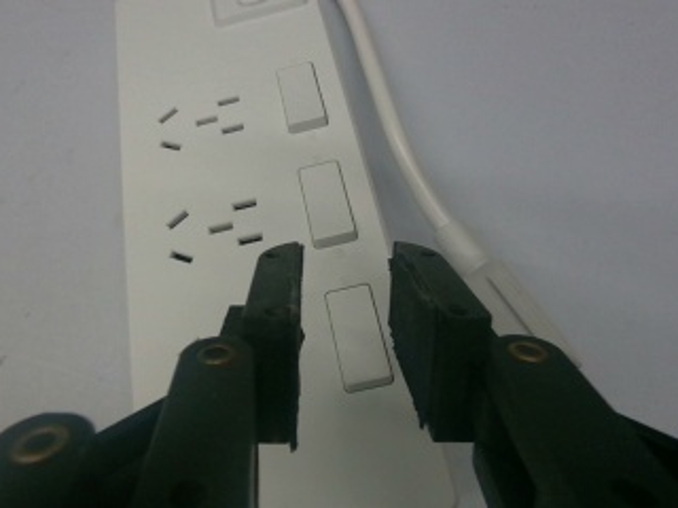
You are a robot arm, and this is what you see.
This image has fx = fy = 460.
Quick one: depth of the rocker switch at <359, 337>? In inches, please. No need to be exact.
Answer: 5 in
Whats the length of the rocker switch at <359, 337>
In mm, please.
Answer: 29 mm
